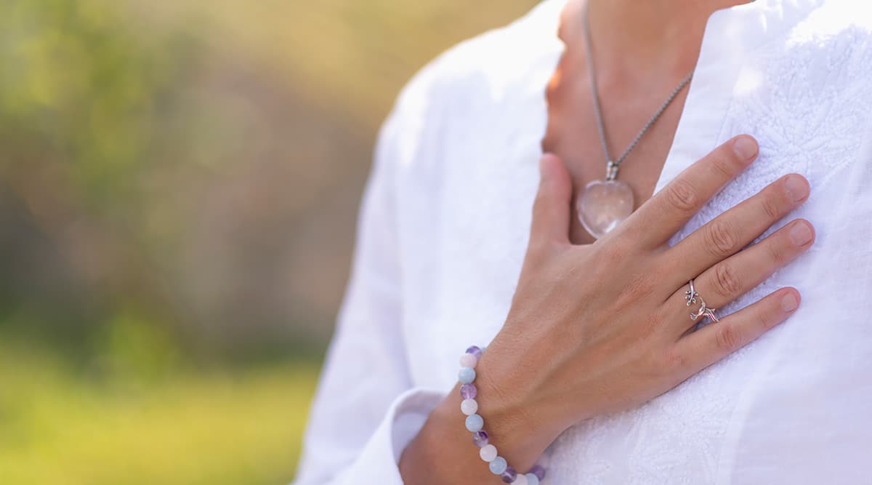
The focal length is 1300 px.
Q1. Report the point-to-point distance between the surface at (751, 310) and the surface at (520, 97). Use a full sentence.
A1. The estimated distance from the surface at (520, 97) to the surface at (751, 310) is 20.6 cm.

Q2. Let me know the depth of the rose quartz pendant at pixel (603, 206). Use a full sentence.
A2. The rose quartz pendant at pixel (603, 206) is at a depth of 59.7 cm.

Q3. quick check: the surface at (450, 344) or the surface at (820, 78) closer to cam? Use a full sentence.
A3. Of the surface at (450, 344) and the surface at (820, 78), the shallower in depth is the surface at (820, 78).

